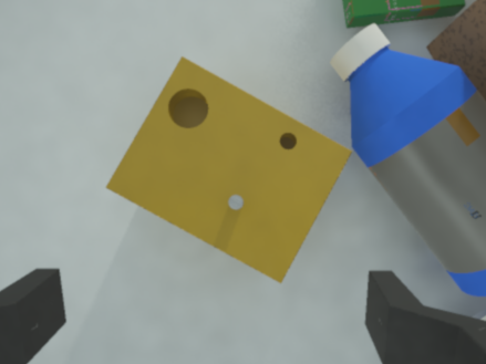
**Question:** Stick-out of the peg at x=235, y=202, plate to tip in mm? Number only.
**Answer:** 12

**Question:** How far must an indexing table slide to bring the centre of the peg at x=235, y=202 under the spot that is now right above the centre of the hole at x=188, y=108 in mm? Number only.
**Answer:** 48

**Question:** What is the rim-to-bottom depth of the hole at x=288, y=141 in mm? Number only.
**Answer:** 11

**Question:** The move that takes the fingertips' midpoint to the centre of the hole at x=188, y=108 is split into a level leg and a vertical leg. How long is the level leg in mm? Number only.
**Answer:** 78

